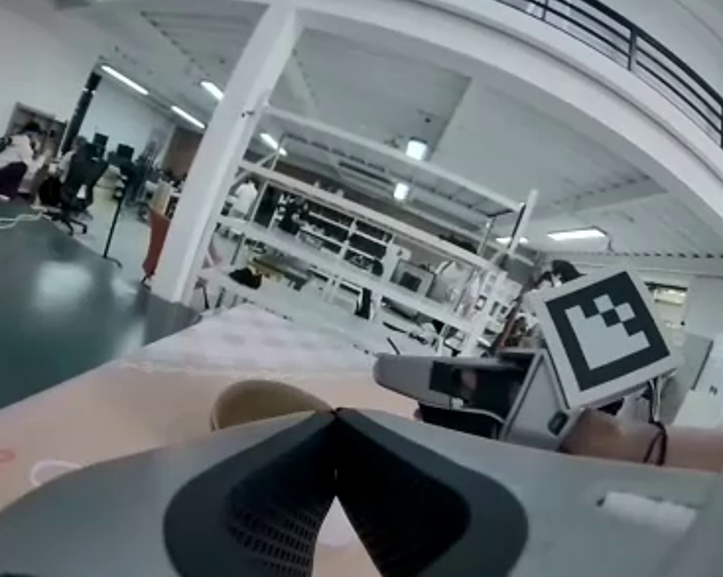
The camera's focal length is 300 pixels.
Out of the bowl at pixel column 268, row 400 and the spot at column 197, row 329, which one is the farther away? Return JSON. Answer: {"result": "spot at column 197, row 329"}
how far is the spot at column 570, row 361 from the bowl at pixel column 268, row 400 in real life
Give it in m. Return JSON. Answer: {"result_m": 0.24}
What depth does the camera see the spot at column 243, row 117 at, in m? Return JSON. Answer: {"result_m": 1.74}
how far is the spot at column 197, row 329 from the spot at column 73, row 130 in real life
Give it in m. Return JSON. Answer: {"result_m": 6.78}
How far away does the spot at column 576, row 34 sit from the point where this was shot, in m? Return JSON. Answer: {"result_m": 1.71}
